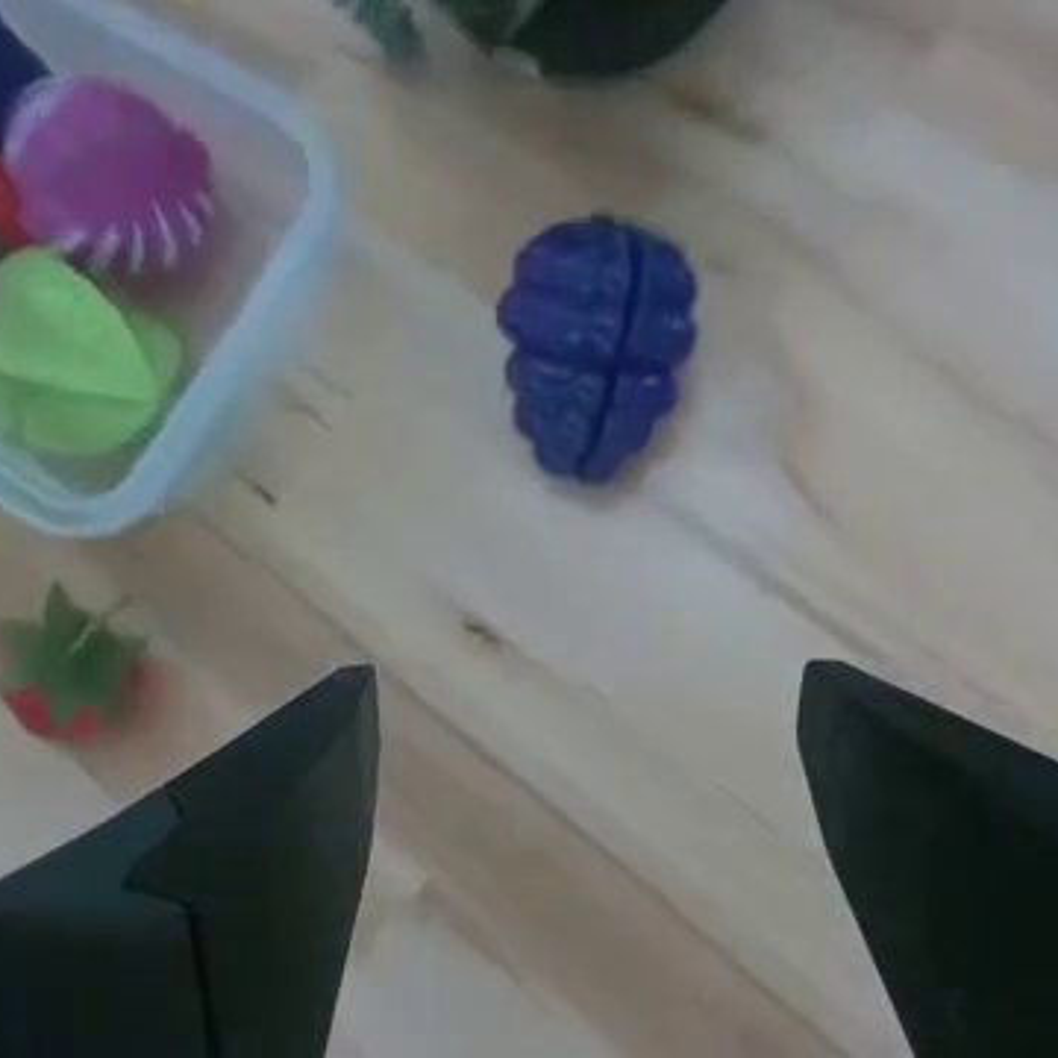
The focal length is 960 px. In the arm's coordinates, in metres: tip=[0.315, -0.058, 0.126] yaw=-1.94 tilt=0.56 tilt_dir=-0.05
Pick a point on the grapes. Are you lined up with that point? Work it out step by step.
Grapes: at (598, 342)
Spot straight below the gripper: (647, 698)
Gap right in the image ≈ -0.008 m
Gap up in the image ≈ 0.081 m
Image right, in the arm's axes = (cos(yaw), sin(yaw)) = (cos(-1.94), sin(-1.94)) = (-0.361, -0.933)
Image up, in the arm's axes = (-sin(yaw), cos(yaw)) = (0.933, -0.361)
Move = gap right × image right + gap up × image up = -0.008 × (-0.361, -0.933) + 0.081 × (0.933, -0.361) = (0.078, -0.022) m
New position = tip + move = (0.315, -0.058) + (0.078, -0.022) = (0.393, -0.080) m
Length of the move = √(0.078² + (-0.022)²) = 0.081 m
Lined up (within 0.02 m)? 0.081 ≥ 0.02, so no
